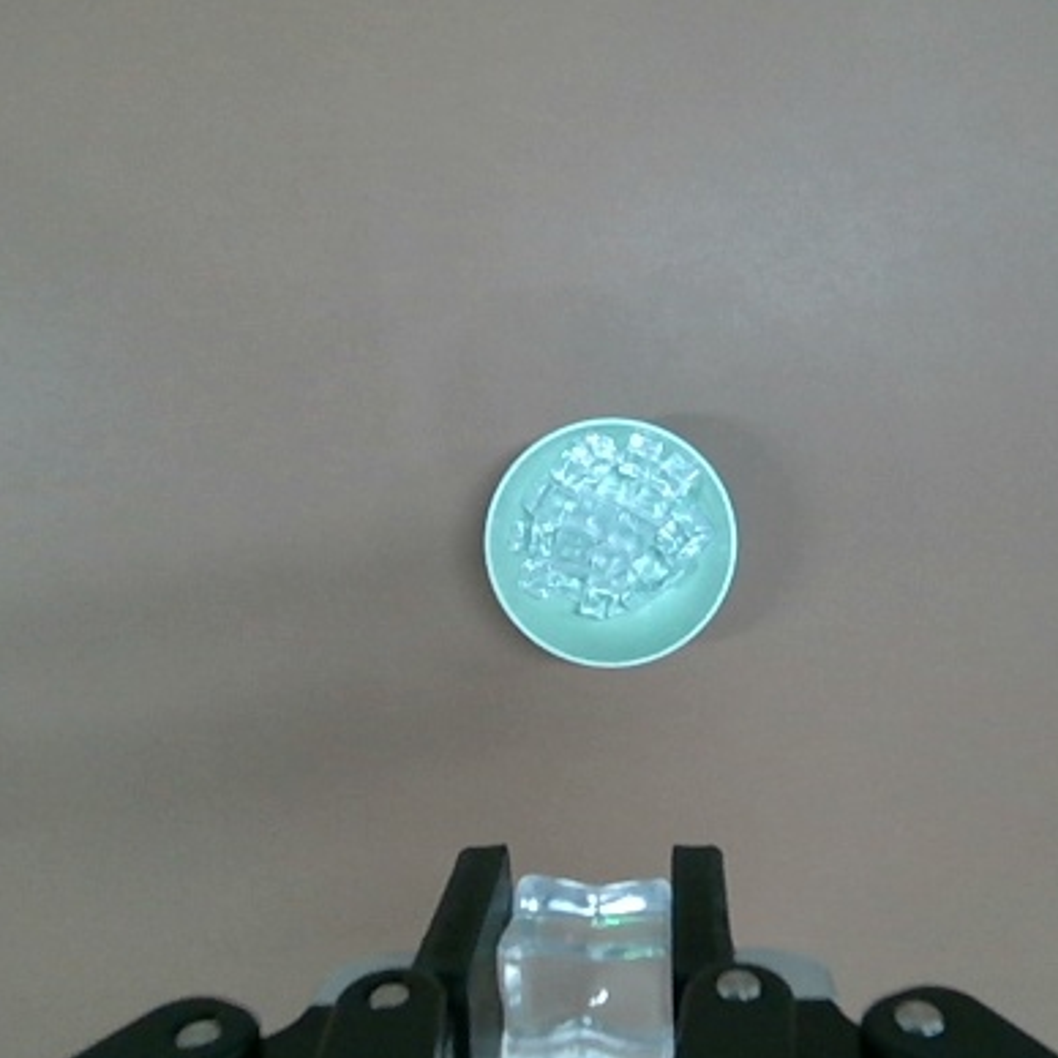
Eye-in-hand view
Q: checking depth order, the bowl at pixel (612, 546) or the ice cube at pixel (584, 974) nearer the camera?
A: the ice cube
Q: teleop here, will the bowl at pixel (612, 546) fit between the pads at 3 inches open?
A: no
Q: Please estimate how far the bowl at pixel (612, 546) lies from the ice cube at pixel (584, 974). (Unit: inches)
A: about 17.5 inches
